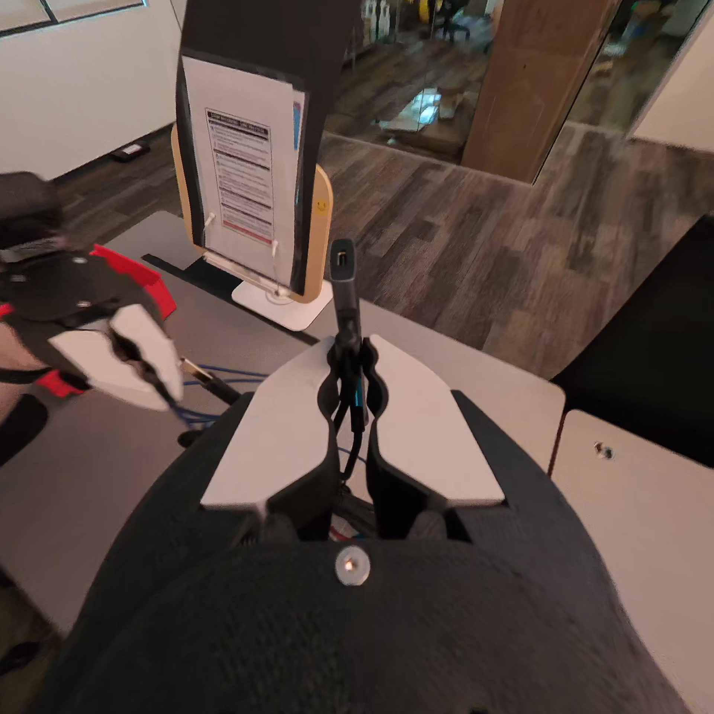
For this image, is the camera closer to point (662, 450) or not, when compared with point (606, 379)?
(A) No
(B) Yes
B
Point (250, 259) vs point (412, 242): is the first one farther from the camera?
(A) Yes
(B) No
B
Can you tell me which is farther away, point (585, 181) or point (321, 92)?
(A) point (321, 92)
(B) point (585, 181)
B
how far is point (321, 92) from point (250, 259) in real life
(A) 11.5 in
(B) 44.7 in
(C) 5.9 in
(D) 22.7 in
A
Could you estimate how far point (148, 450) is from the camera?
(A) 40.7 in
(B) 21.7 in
B
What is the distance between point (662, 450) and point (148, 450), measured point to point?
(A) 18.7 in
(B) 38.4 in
B
